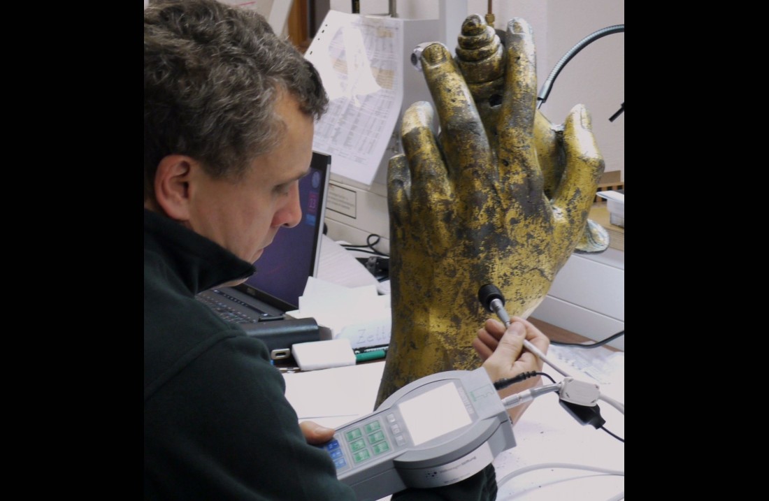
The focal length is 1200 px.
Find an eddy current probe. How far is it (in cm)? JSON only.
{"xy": [498, 309], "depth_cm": 126.7}
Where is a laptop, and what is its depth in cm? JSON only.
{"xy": [281, 259], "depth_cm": 175.3}
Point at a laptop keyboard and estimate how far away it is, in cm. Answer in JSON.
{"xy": [230, 311], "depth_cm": 172.8}
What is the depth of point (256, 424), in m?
0.96
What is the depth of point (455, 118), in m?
1.31
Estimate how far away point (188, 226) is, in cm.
102.1
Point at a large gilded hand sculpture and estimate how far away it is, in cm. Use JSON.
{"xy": [478, 209], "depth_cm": 131.6}
